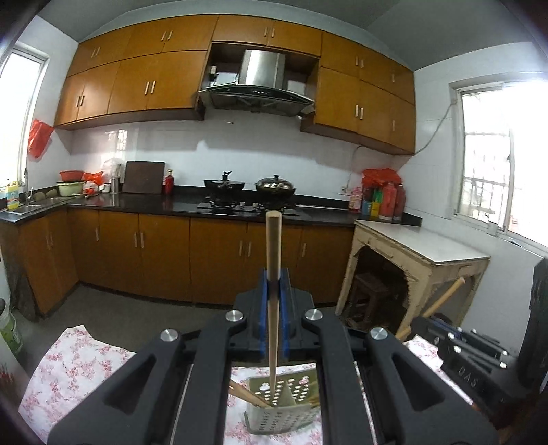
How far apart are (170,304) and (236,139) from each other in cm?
149.1

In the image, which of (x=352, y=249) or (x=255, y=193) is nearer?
(x=352, y=249)

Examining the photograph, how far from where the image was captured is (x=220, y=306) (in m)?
1.525

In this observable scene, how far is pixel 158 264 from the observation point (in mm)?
1320

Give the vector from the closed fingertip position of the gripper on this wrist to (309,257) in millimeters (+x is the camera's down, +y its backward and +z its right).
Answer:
(215, -1372, 259)

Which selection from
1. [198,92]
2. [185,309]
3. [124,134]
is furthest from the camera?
[124,134]

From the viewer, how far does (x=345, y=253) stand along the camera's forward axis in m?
1.548

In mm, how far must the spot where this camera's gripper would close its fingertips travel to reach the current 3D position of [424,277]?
954

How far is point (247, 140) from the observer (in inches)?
69.24

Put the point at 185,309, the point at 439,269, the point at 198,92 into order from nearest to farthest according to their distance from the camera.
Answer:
the point at 439,269 < the point at 198,92 < the point at 185,309

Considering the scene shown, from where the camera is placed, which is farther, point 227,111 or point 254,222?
point 227,111

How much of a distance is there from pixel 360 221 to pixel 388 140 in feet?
2.789

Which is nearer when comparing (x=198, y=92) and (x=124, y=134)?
(x=198, y=92)

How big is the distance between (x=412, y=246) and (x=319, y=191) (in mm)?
1182

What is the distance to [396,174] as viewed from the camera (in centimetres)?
188.9

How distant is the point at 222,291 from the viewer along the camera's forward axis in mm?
1460

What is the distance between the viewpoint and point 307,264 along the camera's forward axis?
4.968ft

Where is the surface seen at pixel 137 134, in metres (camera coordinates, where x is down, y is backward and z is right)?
(-0.848, -1.559, -1.283)

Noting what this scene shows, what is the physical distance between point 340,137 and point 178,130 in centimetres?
147.9

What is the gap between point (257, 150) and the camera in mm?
1793

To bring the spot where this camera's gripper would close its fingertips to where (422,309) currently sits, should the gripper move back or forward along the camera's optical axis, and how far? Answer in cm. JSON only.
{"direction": "forward", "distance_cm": 66.7}

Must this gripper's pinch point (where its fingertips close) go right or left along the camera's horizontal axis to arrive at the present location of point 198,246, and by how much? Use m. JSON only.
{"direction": "left", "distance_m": 0.502}

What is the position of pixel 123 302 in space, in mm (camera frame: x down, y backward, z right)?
(627, -1271, -1193)

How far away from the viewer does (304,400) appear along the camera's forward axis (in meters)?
0.283

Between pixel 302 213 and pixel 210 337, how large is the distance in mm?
1587

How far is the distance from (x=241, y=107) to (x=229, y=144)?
349 mm

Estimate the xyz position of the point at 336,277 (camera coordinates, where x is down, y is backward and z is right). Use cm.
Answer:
(43.5, -159.7, 50.5)
